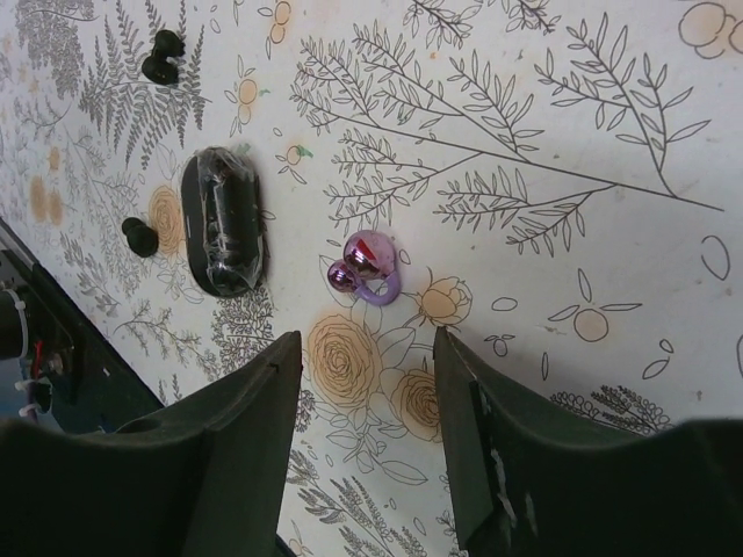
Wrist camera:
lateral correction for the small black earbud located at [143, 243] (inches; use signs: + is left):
+5.2
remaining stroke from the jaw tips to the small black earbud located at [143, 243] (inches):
4.2
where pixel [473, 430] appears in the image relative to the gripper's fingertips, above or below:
below
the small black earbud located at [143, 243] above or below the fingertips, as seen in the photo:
above
